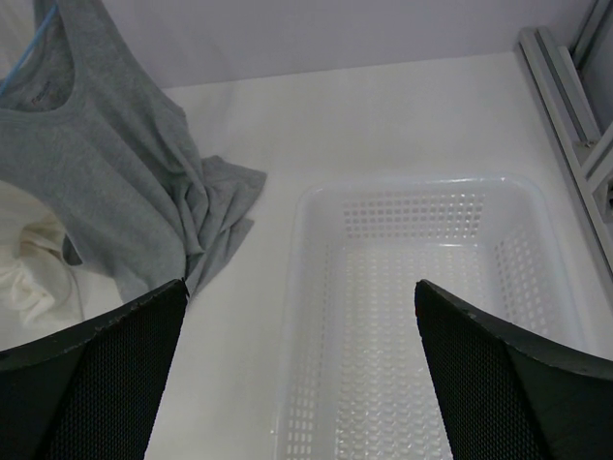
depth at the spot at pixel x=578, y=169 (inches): 19
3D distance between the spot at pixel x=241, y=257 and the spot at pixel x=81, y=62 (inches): 12
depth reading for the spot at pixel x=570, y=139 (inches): 19
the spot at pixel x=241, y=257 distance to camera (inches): 22
